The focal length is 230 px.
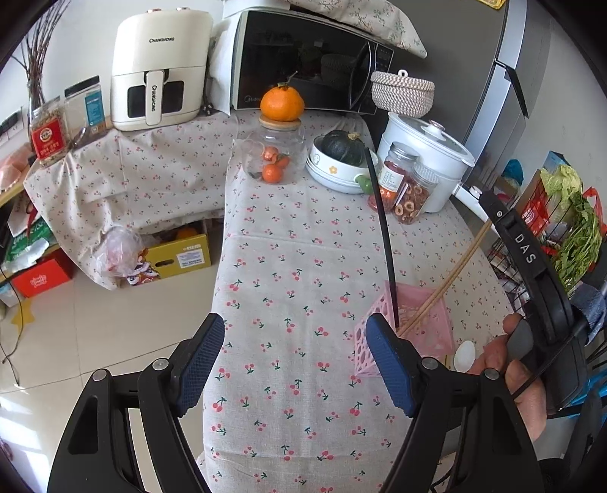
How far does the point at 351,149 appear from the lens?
16.99 inches

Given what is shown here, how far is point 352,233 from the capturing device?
0.405m

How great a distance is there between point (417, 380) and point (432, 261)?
16.03 inches

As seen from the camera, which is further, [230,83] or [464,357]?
[230,83]

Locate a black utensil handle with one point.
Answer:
[384,234]

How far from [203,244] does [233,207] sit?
0.229 m

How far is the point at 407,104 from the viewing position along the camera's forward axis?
418mm

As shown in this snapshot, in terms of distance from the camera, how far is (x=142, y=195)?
17.28 inches

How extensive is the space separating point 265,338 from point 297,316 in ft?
0.164

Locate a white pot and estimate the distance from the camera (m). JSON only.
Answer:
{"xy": [432, 152], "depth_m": 0.376}

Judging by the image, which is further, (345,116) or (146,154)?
(345,116)

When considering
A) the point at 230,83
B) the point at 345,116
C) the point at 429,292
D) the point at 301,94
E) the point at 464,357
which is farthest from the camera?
the point at 345,116

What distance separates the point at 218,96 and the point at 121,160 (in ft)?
0.889

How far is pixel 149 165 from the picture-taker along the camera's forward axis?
423mm

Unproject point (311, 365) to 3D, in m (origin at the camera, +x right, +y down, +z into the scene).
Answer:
(0.017, 0.126, 0.247)

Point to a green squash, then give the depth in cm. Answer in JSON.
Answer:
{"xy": [341, 148], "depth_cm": 43.2}

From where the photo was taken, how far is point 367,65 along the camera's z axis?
0.456m

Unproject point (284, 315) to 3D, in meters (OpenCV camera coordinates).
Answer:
(-0.015, 0.075, 0.285)

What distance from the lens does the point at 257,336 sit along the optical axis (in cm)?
25.9

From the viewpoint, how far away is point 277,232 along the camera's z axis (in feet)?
1.219

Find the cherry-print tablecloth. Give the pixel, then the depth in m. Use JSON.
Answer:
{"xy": [295, 288], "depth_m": 0.314}

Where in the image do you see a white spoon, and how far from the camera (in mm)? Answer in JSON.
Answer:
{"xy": [465, 355], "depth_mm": 260}

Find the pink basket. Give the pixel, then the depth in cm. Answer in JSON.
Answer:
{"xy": [436, 329], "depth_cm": 20.6}
